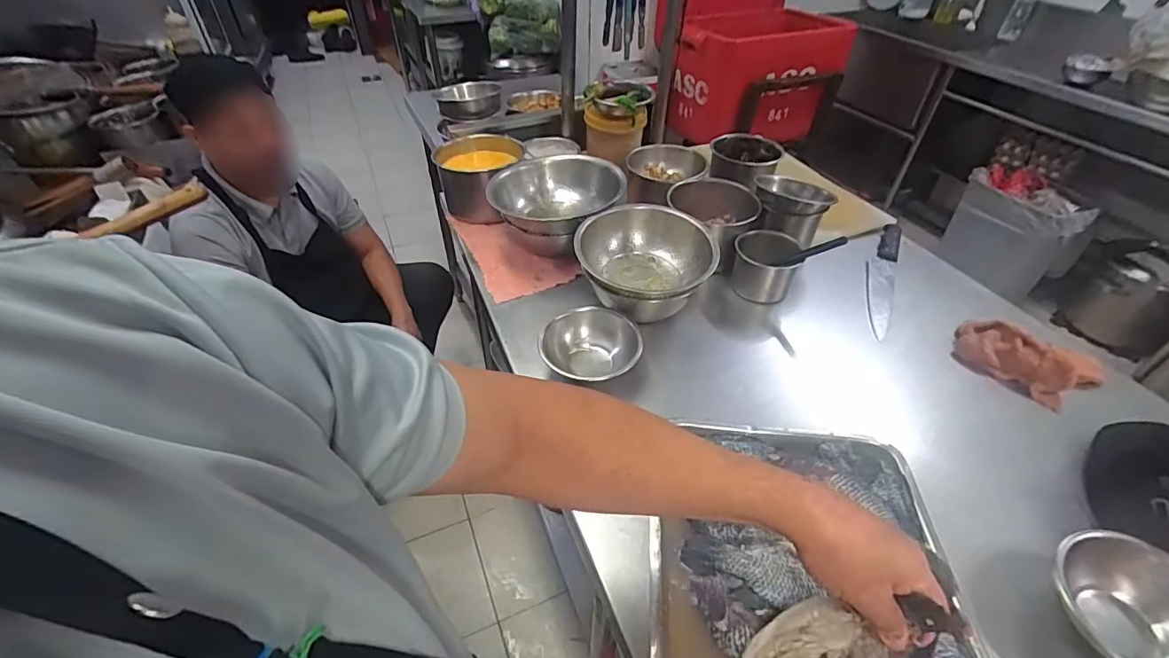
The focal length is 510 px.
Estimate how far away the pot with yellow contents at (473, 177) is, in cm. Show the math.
Endpoints: (432, 158), (524, 158)
Physical size ≈ 20.1 cm
Size in pixels = 524 - 432 = 92 px
Distance from the camera = focal length × physical size / size in pixels = 510 × 20.1 / 92 = 111.4 cm
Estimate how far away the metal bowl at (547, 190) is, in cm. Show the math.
Endpoints: (486, 197), (626, 182)
Physical size ≈ 27.2 cm
Size in pixels = √((626 - 486)² + (197 - 182)²) = 141 px
Distance from the camera = focal length × physical size / size in pixels = 510 × 27.2 / 141 = 98.4 cm
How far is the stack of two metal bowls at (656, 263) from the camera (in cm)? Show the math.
Endpoints: (575, 254), (721, 254)
Physical size ≈ 24.4 cm
Size in pixels = 721 - 575 = 146 px
Distance from the camera = focal length × physical size / size in pixels = 510 × 24.4 / 146 = 85.2 cm
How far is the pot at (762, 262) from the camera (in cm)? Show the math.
Endpoints: (765, 229), (765, 304)
Physical size ≈ 13.7 cm
Size in pixels = 304 - 229 = 75 px
Distance from the camera = focal length × physical size / size in pixels = 510 × 13.7 / 75 = 93.2 cm
